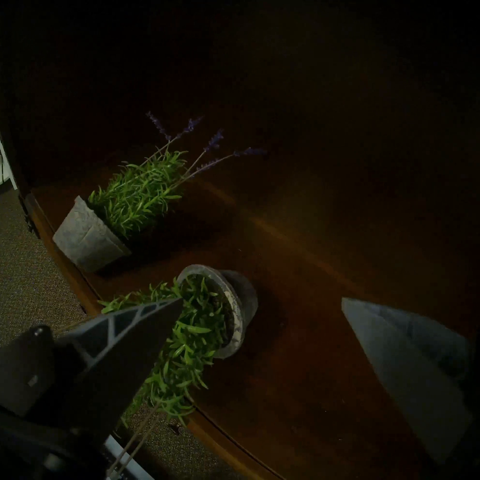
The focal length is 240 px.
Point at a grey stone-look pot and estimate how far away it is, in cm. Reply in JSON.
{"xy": [83, 237], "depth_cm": 24.6}
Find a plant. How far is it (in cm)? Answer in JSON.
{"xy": [199, 332], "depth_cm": 18.5}
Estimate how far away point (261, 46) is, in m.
0.277
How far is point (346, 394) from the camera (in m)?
0.262
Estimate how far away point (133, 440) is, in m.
0.647
